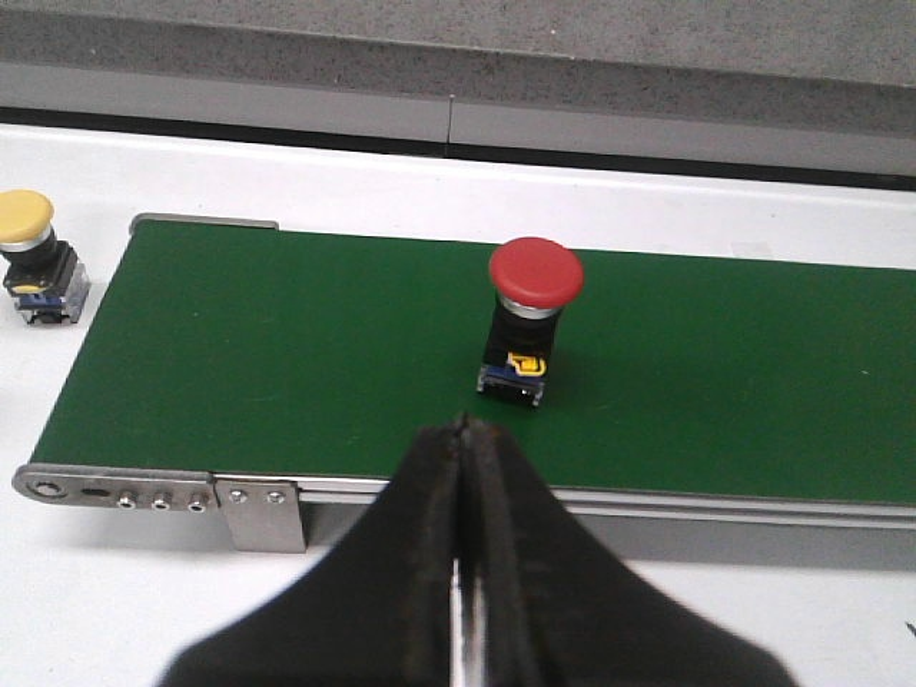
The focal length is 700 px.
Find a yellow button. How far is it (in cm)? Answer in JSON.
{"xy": [26, 211], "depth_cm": 37.2}
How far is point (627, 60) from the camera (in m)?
0.485
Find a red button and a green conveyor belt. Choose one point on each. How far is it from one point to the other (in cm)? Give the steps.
Red button: pixel (536, 272), depth ≈ 28.4 cm
Green conveyor belt: pixel (249, 351), depth ≈ 33.3 cm
Difference across the image ≈ 13.5 cm
Depth difference = 33.3 - 28.4 = 4.9 cm
Straight-line distance = sqrt(difference across the image^2 + depth difference^2) = sqrt(13.5^2 + 4.9^2) = 14.4 cm
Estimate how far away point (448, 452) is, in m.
0.104
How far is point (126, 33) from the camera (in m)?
0.476
